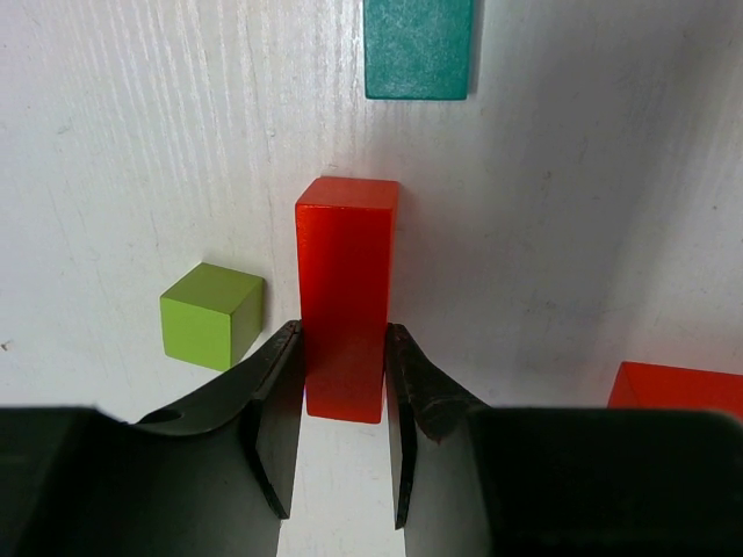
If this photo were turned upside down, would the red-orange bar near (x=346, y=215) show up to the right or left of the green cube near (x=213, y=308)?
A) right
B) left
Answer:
B)
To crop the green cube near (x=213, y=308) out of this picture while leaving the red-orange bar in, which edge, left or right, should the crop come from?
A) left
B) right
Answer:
A)
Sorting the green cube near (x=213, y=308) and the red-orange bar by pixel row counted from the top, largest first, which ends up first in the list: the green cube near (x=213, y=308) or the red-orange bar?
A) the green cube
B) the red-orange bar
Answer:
A)
